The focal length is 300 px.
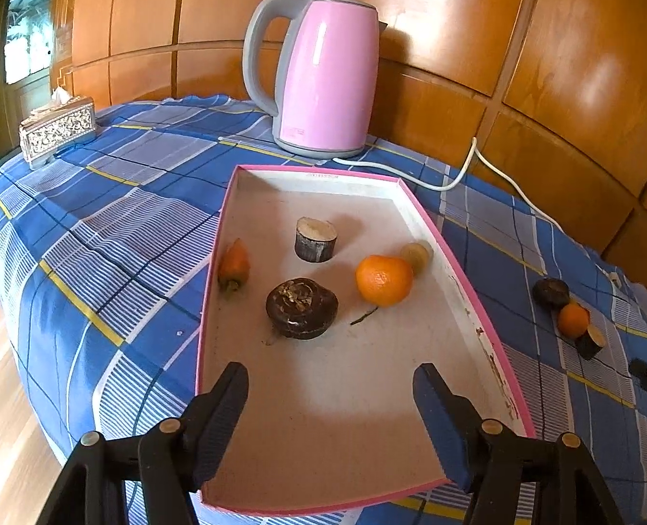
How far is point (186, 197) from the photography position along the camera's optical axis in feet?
0.956

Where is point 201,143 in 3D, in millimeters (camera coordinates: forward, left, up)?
(407, 189, 189)

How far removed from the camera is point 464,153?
1.580ft

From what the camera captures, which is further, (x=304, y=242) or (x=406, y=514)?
(x=304, y=242)

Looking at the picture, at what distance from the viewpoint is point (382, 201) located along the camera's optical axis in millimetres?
327

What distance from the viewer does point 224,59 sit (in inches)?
21.75

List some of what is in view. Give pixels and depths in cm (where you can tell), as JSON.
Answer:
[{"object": "pale slice", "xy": [417, 255], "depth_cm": 23.9}, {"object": "small carrot", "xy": [235, 266], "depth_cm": 19.8}, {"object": "pink kettle", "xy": [323, 74], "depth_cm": 32.5}, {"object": "pink-rimmed tray", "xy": [486, 323], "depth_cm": 18.5}, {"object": "ornate tissue box", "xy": [57, 131]}, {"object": "dark water chestnut", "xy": [302, 308]}]

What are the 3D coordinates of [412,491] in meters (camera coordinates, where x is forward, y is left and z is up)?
(0.100, -0.041, -0.104)

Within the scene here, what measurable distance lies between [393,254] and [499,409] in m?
0.161

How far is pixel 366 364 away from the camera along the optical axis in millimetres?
178

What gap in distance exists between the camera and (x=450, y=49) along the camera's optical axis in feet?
1.242

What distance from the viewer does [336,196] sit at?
32.1cm

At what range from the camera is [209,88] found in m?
0.613

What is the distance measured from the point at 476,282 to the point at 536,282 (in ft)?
0.318

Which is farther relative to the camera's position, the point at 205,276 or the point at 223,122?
the point at 223,122

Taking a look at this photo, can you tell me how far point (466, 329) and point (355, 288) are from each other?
0.093 metres

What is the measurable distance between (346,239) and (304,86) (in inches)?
8.95

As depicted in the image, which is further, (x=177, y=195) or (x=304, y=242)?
(x=177, y=195)
